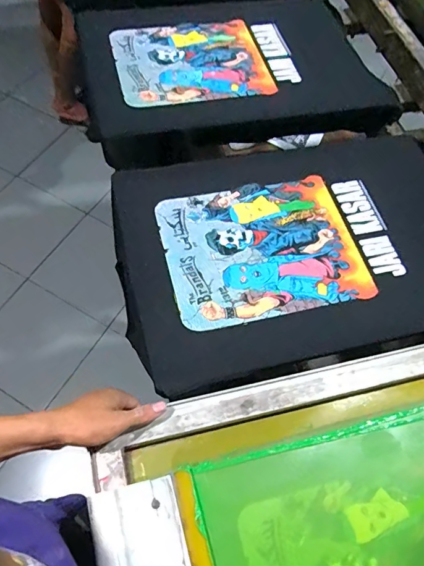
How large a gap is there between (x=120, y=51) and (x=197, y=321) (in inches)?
25.61

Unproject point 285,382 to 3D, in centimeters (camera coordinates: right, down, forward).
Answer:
(9.9, 13.5, 53.7)

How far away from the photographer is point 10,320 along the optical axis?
61.43 inches

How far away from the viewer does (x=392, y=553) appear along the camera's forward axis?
1.528ft

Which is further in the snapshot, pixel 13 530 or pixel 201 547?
pixel 201 547

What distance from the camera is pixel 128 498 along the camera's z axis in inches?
16.71

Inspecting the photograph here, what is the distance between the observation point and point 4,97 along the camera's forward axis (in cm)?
206.3

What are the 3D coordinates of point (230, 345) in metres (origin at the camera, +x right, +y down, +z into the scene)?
(0.026, 0.093, 0.587)

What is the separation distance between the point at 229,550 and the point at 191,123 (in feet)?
2.51

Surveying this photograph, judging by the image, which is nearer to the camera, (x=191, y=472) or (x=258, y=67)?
(x=191, y=472)

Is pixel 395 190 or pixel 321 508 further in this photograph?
pixel 395 190

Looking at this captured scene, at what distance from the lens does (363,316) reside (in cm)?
62.4

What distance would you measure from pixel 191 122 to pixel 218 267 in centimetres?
37.9

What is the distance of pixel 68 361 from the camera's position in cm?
144.5

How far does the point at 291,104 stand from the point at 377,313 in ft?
1.60

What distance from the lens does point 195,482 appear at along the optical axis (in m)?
0.48

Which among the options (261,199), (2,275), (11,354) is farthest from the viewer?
(2,275)

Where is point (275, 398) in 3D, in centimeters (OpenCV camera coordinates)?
(8.3, 15.3, 52.3)

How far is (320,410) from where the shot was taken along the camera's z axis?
547mm

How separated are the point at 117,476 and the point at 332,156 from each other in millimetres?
763

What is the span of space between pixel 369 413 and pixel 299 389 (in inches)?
4.19

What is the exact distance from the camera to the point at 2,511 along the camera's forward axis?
1.284 feet

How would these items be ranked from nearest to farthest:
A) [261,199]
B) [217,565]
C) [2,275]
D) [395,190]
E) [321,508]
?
[217,565], [321,508], [261,199], [395,190], [2,275]
